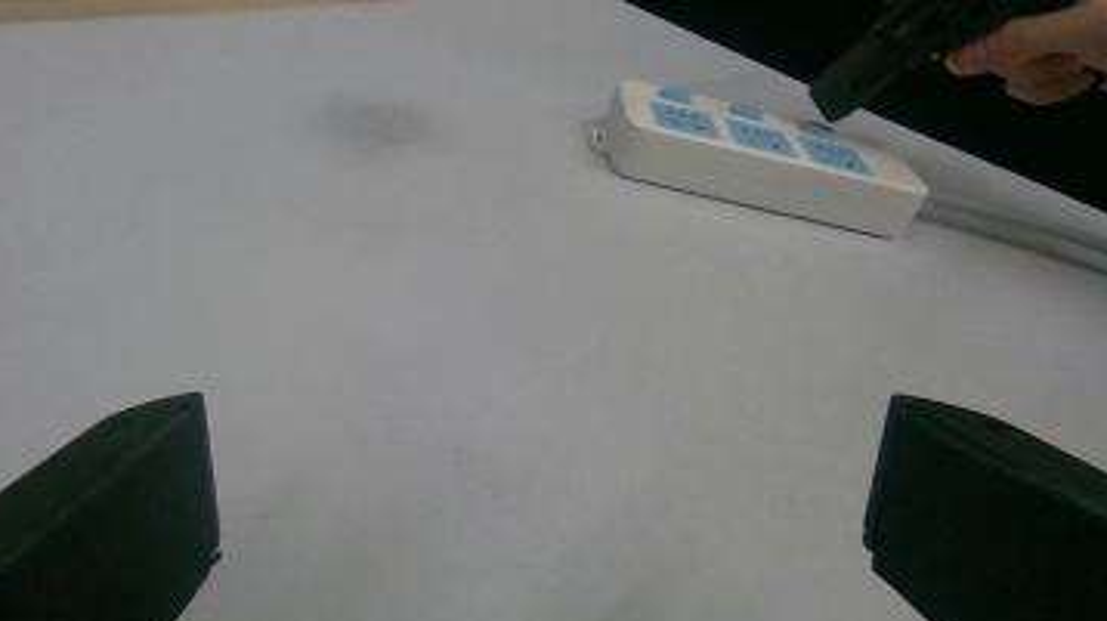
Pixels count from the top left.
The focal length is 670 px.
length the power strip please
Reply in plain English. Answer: End to end, the power strip spans about 6.7 in.
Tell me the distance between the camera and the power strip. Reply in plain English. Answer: From the lens, the power strip is about 13.2 in away.
